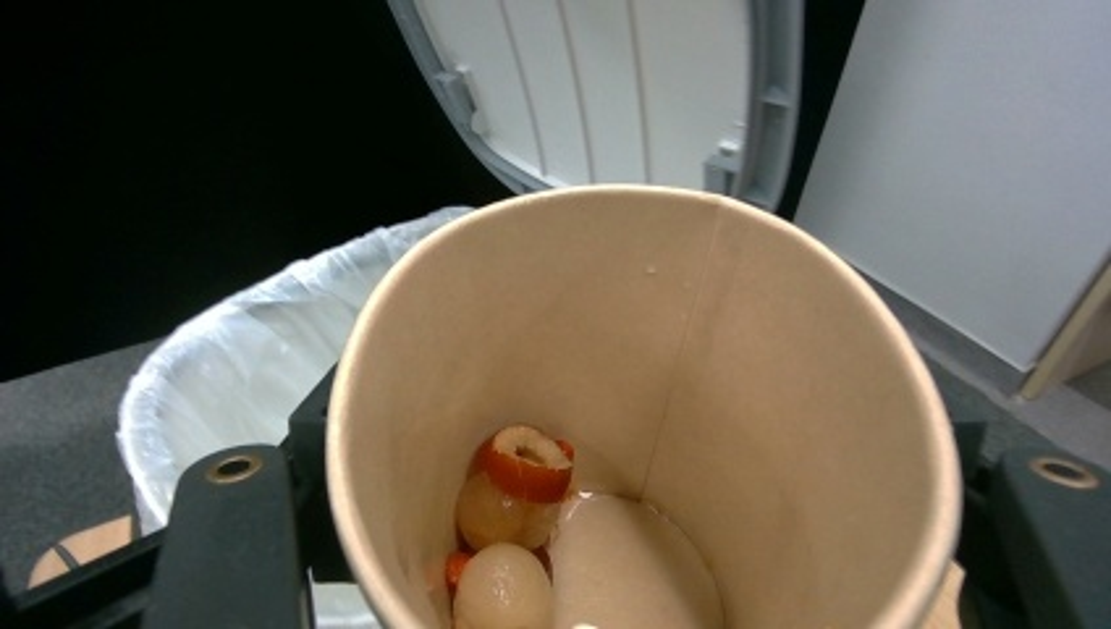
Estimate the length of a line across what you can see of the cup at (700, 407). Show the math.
Physical span ≈ 7.3 cm
Edge pixels: (331, 407), (941, 407)
Span in the image = 941 - 331 = 610 px
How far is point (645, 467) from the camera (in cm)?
15.9
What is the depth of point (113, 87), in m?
0.936
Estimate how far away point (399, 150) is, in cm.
117.0
